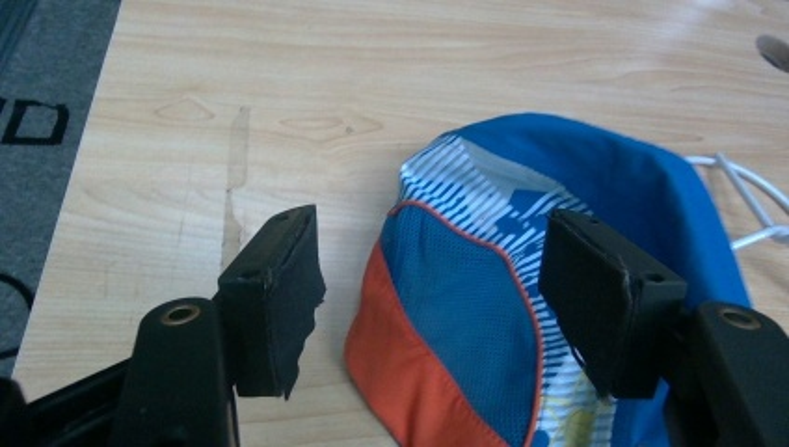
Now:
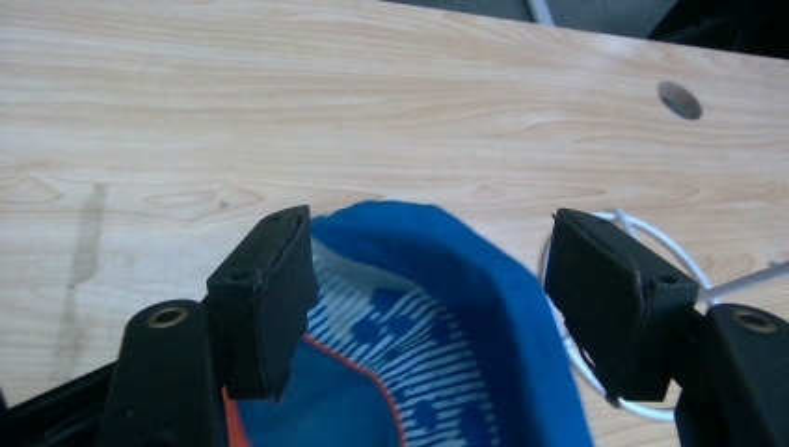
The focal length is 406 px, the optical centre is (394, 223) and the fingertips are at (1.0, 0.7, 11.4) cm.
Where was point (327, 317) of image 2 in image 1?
[471, 214]
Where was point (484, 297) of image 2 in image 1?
[642, 181]
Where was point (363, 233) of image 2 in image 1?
[516, 133]
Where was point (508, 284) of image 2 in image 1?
[670, 165]
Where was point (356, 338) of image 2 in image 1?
[501, 230]
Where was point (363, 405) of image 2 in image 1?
[503, 291]
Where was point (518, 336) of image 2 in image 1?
[684, 208]
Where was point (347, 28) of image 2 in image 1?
out of view
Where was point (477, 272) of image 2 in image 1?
[640, 156]
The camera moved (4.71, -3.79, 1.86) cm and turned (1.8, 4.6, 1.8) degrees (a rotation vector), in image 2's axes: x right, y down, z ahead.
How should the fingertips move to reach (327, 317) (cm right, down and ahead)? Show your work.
Same point in image 1: (471, 214)
Lens distortion: small
Corrected for the turn = (471, 214) rotated by (-1.8, -4.6, -1.8) degrees = (438, 225)
Disparity in x = 438 - 327 = 111 px
Pixels from centre = 438 - 394 = 44 px
Depth = (focal length × move right - pixels from centre × move ahead) / disparity = (406 × 4.71 - 44 × 1.86) / 111 = (1912.26 - 81.84) / 111 = 1830.42 / 111 = 16.5 cm
Right of the camera = (x - centre x) × depth / focal length = (327 - 394) × 16.5 / 406 = -2.7 cm
Down from the camera = (y - centre y) × depth / focal length = (317 - 223) × 16.5 / 406 = 3.8 cm
Offset = (right, down, depth) - fingertips = (-2.7, 3.8, 16.5) - (1.0, 0.7, 11.4) = (-3.7, 3.1, 5.1) cm
If I closed now, would that point be between the fingertips? no
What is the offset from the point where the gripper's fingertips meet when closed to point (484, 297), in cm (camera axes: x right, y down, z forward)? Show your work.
Same point in image 1: (642, 181)
Lens distortion: small
Corrected for the turn = (642, 181) rotated by (-1.8, -4.6, -1.8) degrees = (597, 189)
Disparity in x = 597 - 484 = 113 px
Pixels from centre = 597 - 394 = 203 px
Depth = (focal length × move right - pixels from centre × move ahead) / disparity = (406 × 4.71 - 203 × 1.86) / 113 = (1912.26 - 377.58) / 113 = 1534.68 / 113 = 13.6 cm
Right of the camera = (x - centre x) × depth / focal length = (484 - 394) × 13.6 / 406 = 3.0 cm
Down from the camera = (y - centre y) × depth / focal length = (297 - 223) × 13.6 / 406 = 2.5 cm
Offset = (right, down, depth) - fingertips = (3.0, 2.5, 13.6) - (1.0, 0.7, 11.4) = (2.0, 1.8, 2.2) cm
If I closed now, would that point be between the fingertips? no
